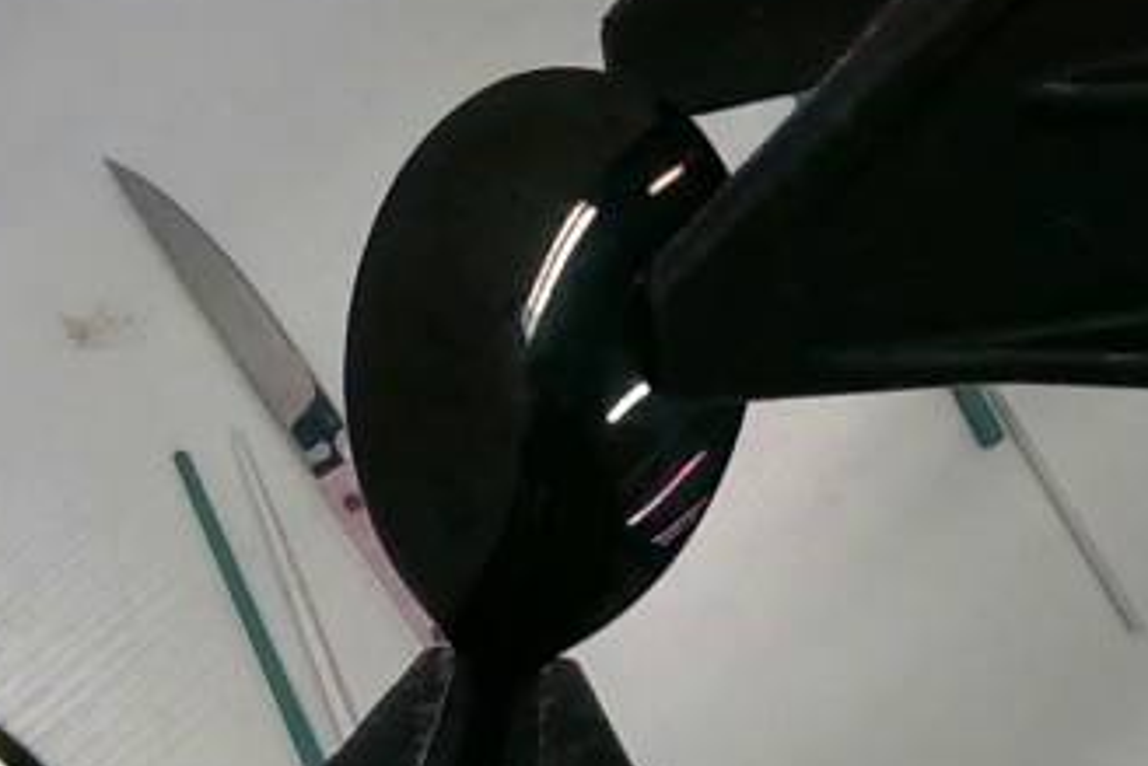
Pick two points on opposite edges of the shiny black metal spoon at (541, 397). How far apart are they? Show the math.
True size ≈ 5.4 cm
Endpoints: (521, 76), (557, 652)
Size in pixels = √((557 − 521)² + (652 − 76)²) = 577 px
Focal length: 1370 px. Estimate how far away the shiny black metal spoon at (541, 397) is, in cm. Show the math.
Distance = focal length × true size ÷ size in pixels = 1370 × 5.4 ÷ 577 = 12.8 cm
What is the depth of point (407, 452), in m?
0.130
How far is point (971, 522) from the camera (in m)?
0.434
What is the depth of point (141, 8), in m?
0.431
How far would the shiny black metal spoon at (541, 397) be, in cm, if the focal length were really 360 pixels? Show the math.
Distance = focal length × true size ÷ size in pixels = 360 × 5.4 ÷ 577 = 3.4 cm
